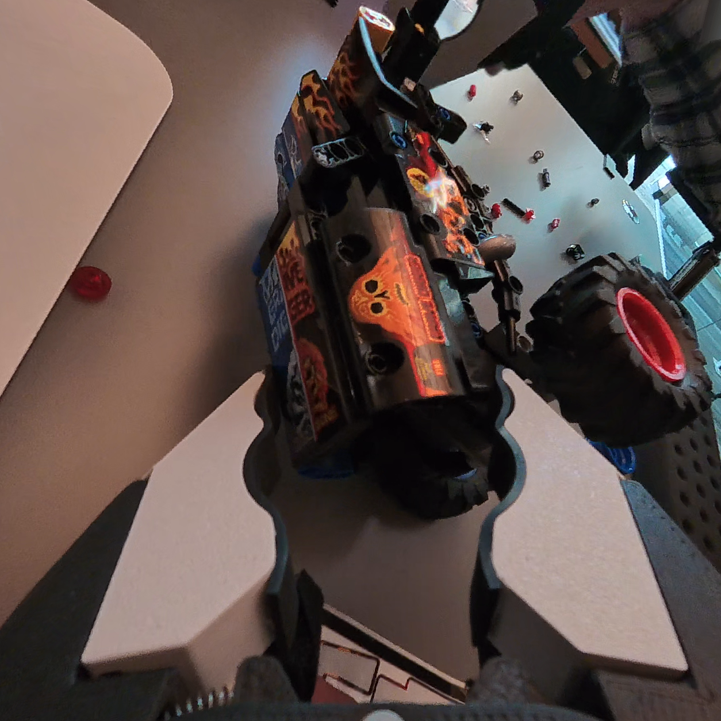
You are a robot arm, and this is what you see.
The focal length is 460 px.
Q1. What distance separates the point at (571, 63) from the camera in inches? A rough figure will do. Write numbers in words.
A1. Fifty-nine inches

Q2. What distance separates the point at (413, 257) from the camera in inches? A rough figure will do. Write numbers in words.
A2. Five inches

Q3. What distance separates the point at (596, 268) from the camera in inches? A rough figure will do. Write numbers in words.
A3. Five inches

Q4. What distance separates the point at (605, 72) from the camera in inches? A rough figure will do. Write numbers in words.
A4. Sixty-one inches

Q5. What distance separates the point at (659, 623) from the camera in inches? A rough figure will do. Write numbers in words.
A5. Two inches

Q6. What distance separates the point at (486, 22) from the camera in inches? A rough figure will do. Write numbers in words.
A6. Twelve inches

